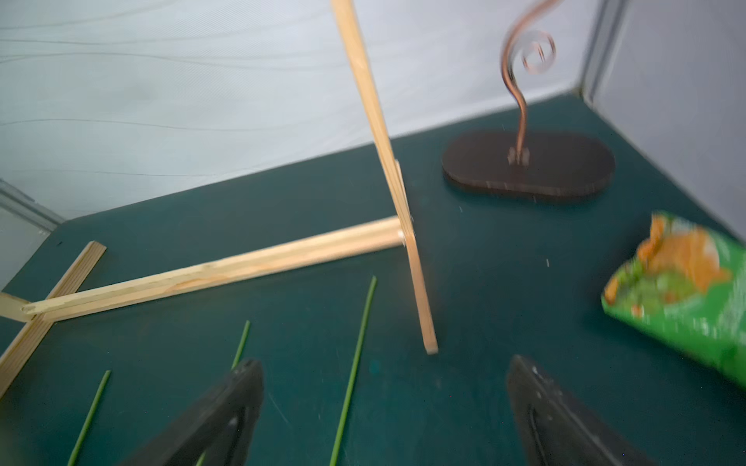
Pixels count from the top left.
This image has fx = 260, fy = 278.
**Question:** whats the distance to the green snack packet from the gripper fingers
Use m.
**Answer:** approximately 0.273 meters

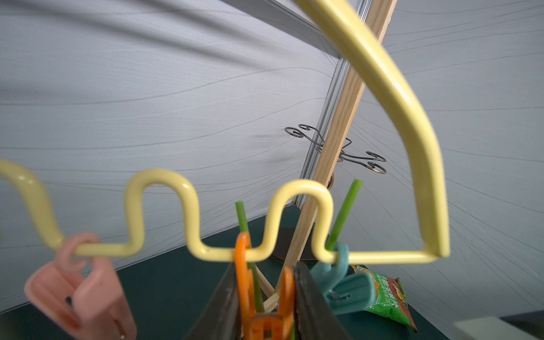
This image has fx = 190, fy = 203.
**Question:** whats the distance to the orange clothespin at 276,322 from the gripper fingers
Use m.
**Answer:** approximately 0.021 meters

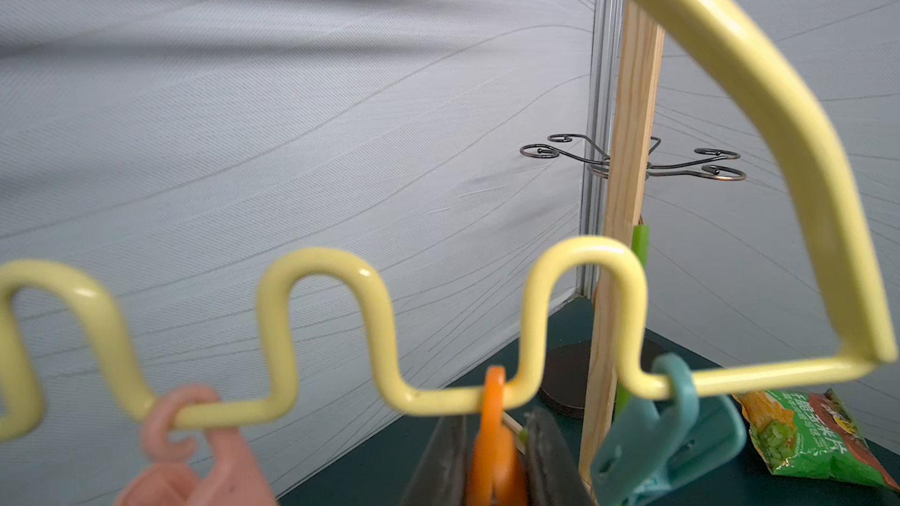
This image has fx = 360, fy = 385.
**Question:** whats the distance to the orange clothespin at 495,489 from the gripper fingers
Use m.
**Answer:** approximately 0.025 meters

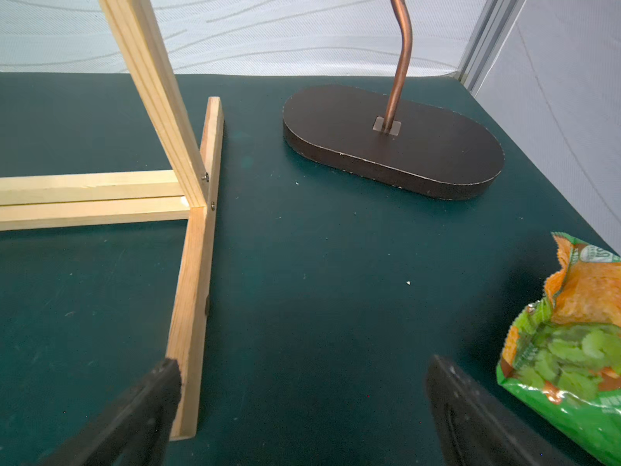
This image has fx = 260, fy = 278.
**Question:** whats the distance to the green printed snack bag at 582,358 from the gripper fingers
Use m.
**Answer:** approximately 0.142 meters

